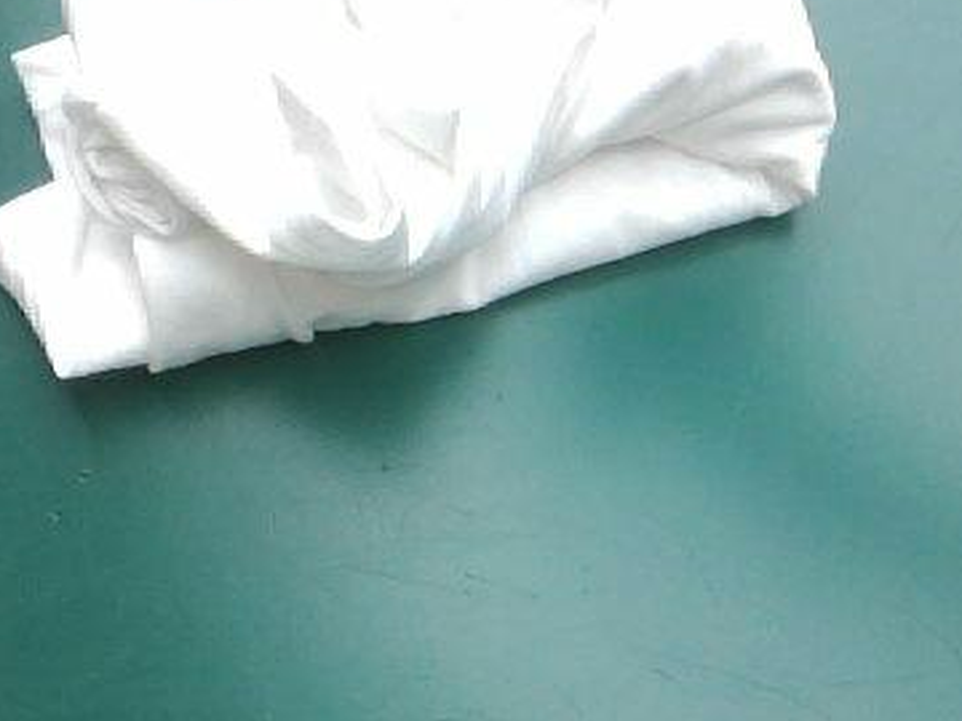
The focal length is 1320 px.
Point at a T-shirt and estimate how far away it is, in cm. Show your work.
Pixel: (407, 145)
Edges: (51, 172), (810, 29)
Size in the image = sqrt((810 - 51)^2 + (172 - 29)^2) = 772 px
Physical size: about 23.7 cm
Distance from the camera = focal length * physical size / size in the image = 1320 * 23.7 / 772 = 40.5 cm
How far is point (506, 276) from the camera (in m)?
0.409
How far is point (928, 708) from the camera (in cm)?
37.6
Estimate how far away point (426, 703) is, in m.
0.374
